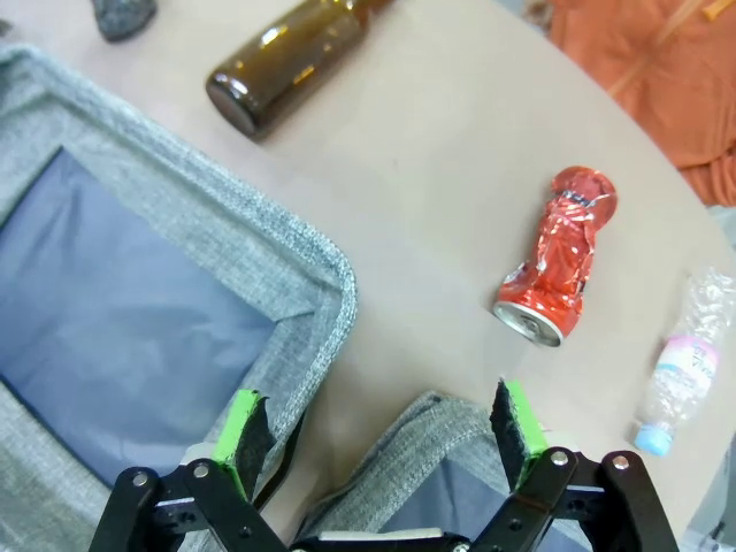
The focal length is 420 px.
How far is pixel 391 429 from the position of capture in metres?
0.250

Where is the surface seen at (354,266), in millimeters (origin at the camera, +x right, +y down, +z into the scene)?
(-9, -11, 267)

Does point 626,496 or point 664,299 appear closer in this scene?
point 626,496

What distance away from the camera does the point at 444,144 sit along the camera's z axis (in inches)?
11.33

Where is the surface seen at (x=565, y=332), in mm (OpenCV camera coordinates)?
(122, 31, 238)

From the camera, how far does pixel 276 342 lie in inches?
9.42

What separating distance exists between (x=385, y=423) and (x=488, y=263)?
128 millimetres

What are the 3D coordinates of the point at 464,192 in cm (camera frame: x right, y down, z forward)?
(6.7, -6.4, 28.5)

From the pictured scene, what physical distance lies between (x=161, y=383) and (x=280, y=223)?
138 millimetres

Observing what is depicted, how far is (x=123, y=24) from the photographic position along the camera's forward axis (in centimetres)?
24.5

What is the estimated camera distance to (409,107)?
0.945 feet

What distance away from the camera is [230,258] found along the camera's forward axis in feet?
0.791

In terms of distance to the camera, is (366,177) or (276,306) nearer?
(276,306)

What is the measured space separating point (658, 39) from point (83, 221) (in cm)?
51.6

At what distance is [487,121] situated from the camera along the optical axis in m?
0.296

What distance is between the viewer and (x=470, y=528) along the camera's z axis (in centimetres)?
24.8

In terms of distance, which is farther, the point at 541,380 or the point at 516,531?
the point at 541,380

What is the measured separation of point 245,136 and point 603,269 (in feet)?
0.937

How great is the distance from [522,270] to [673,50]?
291mm

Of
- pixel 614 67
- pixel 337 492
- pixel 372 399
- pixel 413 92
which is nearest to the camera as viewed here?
pixel 337 492

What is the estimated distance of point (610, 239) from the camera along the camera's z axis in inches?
11.80

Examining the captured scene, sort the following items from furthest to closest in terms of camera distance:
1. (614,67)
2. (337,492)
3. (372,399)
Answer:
(614,67), (372,399), (337,492)

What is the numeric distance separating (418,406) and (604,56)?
1.231 feet
